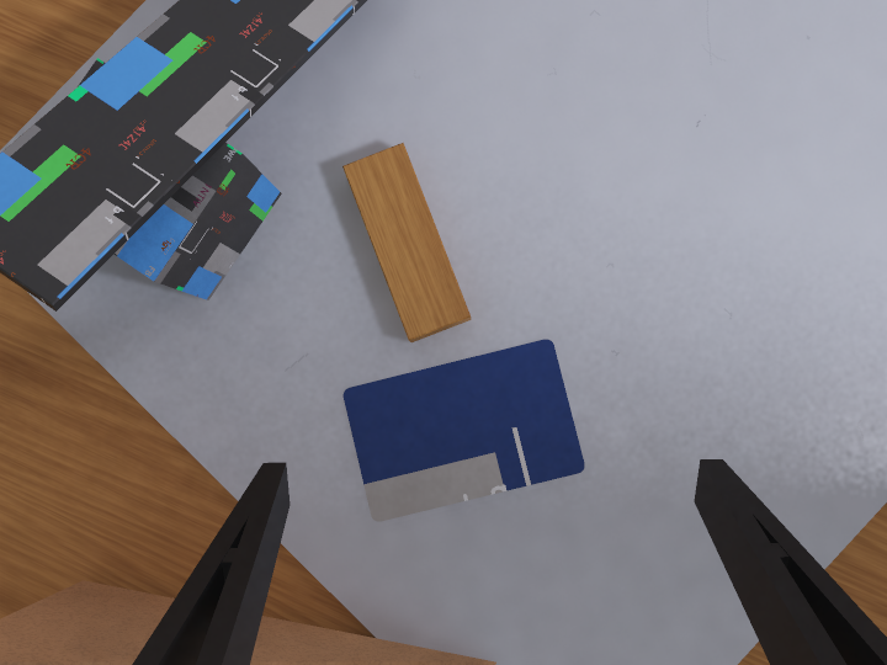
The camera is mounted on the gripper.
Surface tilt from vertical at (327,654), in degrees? 0 degrees
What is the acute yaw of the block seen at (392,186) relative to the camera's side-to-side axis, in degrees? 69 degrees
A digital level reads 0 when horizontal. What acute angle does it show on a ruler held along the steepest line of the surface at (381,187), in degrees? 0 degrees
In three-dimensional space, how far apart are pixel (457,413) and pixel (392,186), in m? 0.09 m
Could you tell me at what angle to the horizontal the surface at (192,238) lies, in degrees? 89 degrees
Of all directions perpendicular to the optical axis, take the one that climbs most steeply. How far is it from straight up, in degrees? 85 degrees
